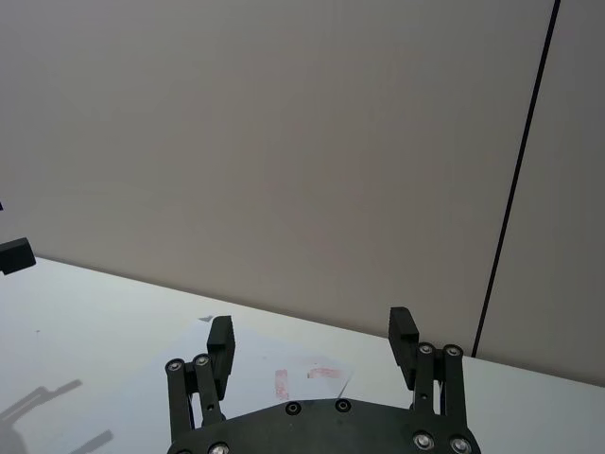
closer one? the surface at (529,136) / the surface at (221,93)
The surface at (529,136).
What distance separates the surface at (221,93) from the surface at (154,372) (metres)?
0.344m.
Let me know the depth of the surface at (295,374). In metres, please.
0.406m.
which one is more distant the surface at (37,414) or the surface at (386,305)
The surface at (386,305).
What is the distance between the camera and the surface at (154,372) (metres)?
0.396m.
